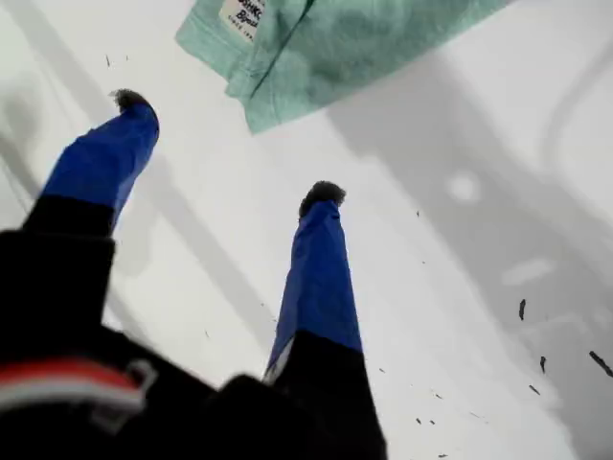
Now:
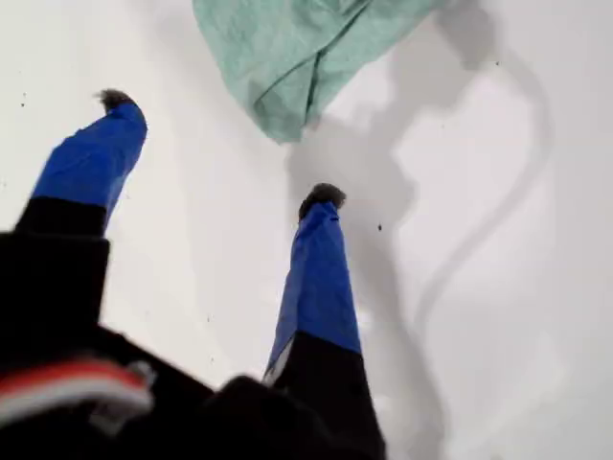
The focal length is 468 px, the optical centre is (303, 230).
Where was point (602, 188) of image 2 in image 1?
out of view
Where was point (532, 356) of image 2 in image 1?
out of view
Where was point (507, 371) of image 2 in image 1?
out of view
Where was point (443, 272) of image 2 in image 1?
out of view
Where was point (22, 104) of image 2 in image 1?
out of view
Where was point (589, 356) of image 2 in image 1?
out of view
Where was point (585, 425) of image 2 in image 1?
out of view
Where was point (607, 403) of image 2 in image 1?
out of view
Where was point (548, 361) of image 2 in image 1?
out of view
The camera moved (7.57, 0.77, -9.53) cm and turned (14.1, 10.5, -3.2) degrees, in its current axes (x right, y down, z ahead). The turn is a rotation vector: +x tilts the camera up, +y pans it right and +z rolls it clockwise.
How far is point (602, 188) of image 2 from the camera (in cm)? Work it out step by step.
Match in image 1: out of view, so can't triangulate
Depth ≈ 21.0 cm
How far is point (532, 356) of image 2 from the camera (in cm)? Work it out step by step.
Match in image 1: out of view, so can't triangulate
Depth ≈ 23.7 cm
